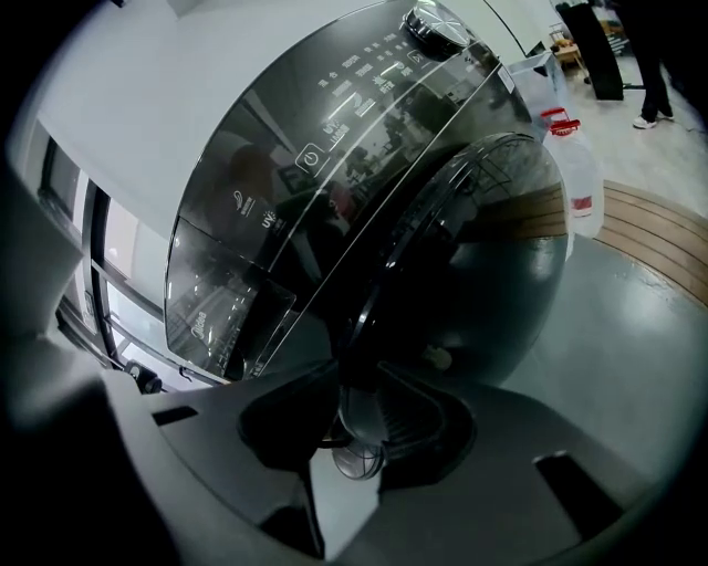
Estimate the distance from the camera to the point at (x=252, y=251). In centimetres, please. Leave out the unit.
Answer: 11.3
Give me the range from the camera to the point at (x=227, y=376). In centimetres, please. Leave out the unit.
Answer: 17.8
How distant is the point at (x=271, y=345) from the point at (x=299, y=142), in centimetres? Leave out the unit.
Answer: 18.3
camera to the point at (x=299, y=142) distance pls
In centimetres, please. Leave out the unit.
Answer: 8.7
